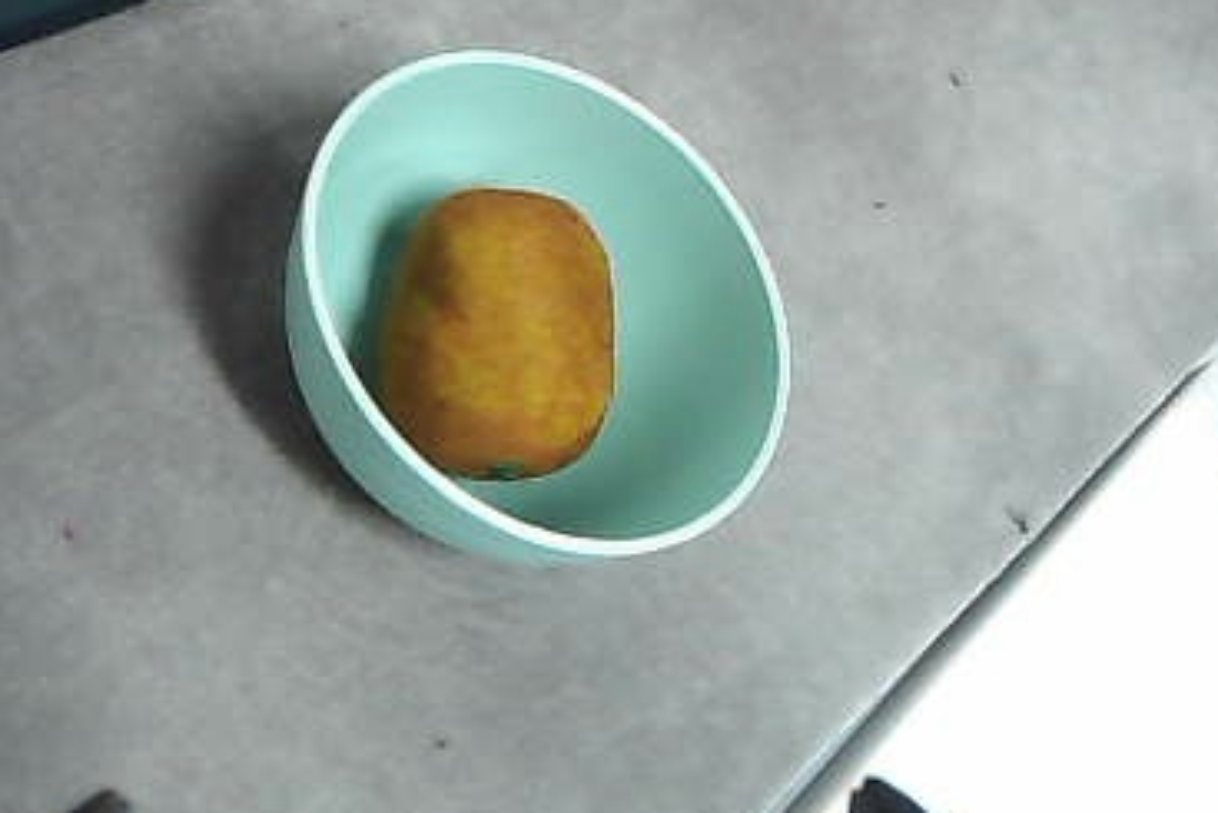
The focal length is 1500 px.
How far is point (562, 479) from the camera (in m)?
0.363
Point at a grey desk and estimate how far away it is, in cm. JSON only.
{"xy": [74, 632], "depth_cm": 30.5}
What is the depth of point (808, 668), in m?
0.389
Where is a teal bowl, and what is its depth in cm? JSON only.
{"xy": [688, 479], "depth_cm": 34.7}
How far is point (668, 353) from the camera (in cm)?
37.3
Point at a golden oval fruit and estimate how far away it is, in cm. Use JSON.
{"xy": [492, 326], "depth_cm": 32.9}
